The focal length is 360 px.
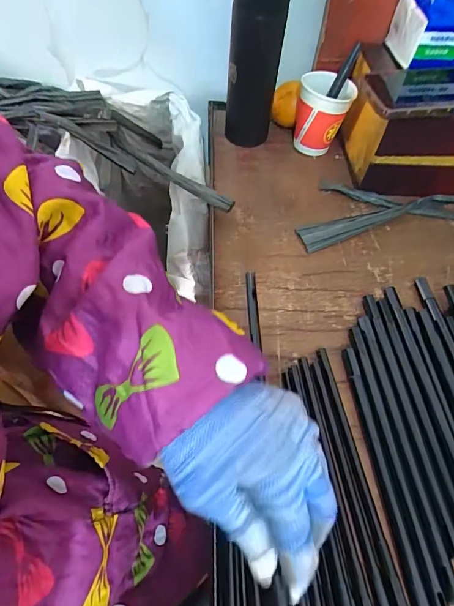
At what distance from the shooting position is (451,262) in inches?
17.12

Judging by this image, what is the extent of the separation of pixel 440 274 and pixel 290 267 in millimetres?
178

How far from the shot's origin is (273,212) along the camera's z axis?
18.29 inches

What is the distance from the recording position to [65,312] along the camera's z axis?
214 millimetres

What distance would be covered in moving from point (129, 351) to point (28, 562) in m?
0.180

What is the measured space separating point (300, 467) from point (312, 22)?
0.629 meters

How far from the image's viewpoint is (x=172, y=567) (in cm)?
34.9

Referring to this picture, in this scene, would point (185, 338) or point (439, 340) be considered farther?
point (439, 340)

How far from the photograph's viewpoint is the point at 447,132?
416mm

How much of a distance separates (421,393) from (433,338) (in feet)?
0.195

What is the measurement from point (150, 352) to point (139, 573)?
0.852ft

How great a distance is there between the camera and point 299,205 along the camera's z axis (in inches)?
18.79

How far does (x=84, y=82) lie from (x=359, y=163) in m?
0.421

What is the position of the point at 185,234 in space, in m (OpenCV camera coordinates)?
(-0.055, -0.091, 0.480)

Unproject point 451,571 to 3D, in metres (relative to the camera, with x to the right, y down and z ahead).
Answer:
(0.160, 0.191, 0.257)

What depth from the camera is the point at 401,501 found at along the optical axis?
28.8 centimetres

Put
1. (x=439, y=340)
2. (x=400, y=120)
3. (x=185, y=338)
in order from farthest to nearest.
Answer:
(x=400, y=120)
(x=439, y=340)
(x=185, y=338)

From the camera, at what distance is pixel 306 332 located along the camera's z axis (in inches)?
14.46

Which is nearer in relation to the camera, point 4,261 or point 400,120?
point 4,261

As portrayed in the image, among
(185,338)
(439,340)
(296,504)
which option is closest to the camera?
(296,504)

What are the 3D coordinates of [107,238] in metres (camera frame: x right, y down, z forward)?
(-0.075, -0.041, 0.228)

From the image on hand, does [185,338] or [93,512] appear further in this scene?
[93,512]

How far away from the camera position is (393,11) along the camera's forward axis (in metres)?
0.476
